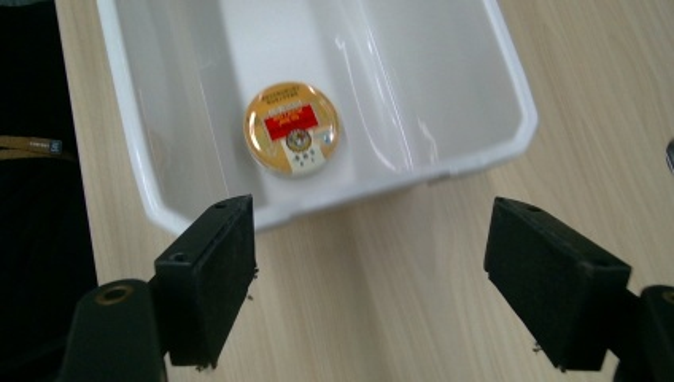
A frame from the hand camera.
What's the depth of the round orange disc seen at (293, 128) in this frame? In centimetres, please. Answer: 25.8 cm from the camera.
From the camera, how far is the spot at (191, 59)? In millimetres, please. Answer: Around 284 mm.
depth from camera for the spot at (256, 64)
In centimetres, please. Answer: The depth is 29.1 cm.
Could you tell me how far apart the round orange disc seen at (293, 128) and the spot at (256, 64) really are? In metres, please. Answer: Roughly 0.077 m in a straight line.
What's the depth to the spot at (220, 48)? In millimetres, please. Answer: It's 289 mm away.
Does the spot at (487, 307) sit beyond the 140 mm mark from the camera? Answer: Yep
